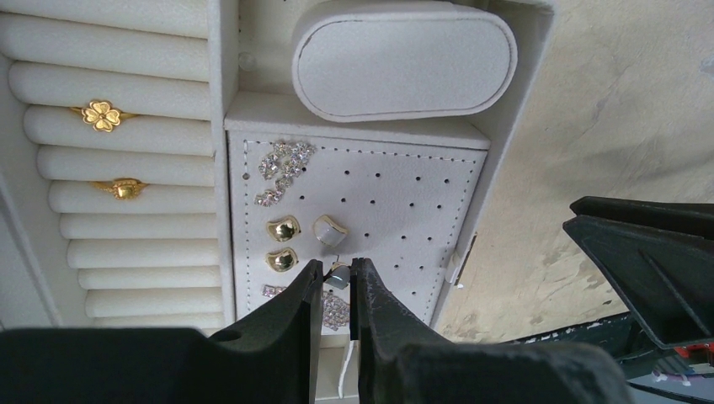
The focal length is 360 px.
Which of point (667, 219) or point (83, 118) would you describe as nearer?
point (83, 118)

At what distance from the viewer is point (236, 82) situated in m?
0.135

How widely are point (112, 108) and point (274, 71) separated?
2.29 inches

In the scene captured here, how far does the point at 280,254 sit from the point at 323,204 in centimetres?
2.9

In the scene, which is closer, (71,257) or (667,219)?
(71,257)

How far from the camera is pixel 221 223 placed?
0.140 m

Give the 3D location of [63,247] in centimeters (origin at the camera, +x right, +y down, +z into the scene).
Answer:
(-11.6, 1.7, 13.9)

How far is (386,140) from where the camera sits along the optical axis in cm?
13.1

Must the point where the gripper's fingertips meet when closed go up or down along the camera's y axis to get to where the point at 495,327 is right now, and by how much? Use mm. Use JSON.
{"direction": "down", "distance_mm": 91}

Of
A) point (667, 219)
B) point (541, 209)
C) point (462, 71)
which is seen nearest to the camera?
point (462, 71)

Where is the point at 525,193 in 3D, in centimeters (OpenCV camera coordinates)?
(11.7, -0.9, 25.7)

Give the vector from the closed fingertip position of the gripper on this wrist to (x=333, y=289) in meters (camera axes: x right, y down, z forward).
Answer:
(-0.006, 0.014, 0.019)

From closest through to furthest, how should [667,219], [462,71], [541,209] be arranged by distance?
[462,71] → [667,219] → [541,209]

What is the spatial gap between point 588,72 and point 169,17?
0.223m

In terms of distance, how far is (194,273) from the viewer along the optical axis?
0.522 ft

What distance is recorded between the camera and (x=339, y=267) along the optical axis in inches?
6.04

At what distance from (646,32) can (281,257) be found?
0.786 ft

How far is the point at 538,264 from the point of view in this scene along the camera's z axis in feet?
0.992

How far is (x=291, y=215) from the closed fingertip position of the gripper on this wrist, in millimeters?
29

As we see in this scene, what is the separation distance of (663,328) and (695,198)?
16.7 cm

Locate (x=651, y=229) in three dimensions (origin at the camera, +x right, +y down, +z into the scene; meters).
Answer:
(0.145, 0.012, 0.179)

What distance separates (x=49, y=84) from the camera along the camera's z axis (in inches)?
4.37

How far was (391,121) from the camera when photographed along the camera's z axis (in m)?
0.133

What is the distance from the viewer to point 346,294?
0.170 m

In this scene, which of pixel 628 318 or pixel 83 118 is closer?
pixel 83 118

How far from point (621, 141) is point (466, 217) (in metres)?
0.170

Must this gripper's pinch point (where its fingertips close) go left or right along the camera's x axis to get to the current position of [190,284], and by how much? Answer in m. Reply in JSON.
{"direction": "left", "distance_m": 0.069}
